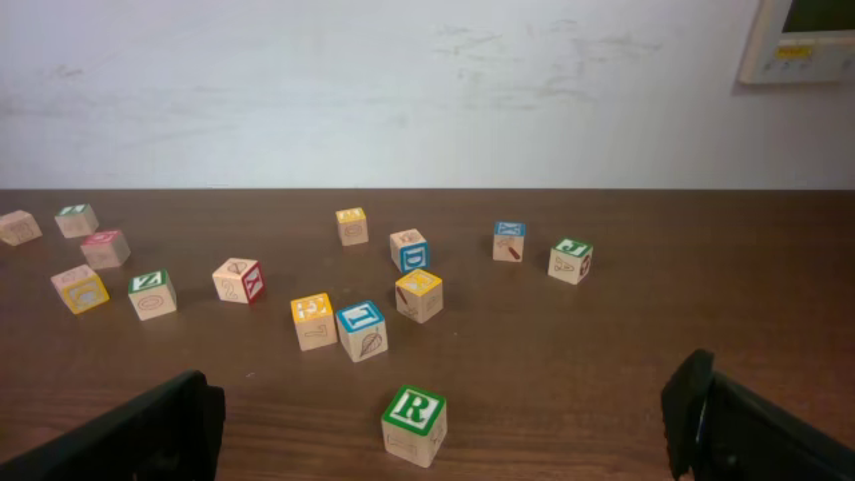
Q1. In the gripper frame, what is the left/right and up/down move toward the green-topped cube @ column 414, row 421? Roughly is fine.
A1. 6 mm to the left and 130 mm down

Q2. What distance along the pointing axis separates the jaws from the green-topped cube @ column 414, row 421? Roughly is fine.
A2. 113 mm

